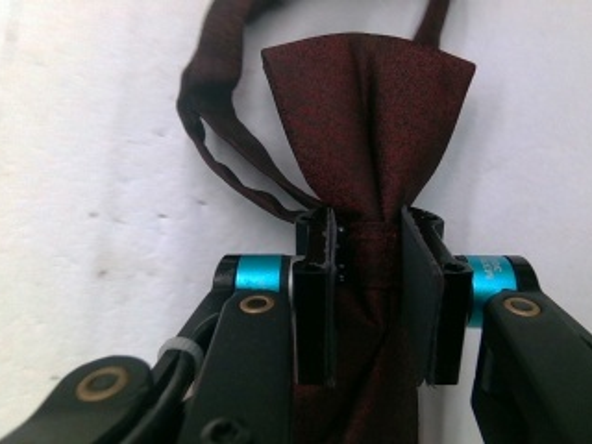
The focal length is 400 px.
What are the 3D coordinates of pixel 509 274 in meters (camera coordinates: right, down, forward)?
(0.042, 0.010, 0.076)

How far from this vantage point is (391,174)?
0.319 feet

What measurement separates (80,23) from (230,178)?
3.62 inches

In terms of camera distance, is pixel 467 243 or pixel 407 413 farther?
pixel 467 243

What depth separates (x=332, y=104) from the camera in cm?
10.2

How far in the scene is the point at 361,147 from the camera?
10.0cm

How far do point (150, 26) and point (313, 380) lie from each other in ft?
0.441

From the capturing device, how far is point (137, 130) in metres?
0.142

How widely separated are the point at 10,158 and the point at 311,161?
118 millimetres

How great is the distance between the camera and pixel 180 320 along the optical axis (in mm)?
129

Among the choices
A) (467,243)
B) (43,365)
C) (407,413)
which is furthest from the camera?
(43,365)

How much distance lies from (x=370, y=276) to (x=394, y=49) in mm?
57

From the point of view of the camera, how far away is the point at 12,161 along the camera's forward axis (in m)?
0.151

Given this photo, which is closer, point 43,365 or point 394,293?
point 394,293

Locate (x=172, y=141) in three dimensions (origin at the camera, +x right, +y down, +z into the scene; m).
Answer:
(-0.041, -0.027, 0.139)

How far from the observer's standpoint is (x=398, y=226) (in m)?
0.097

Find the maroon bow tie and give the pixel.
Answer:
(370, 119)

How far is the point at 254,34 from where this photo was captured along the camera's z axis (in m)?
0.129
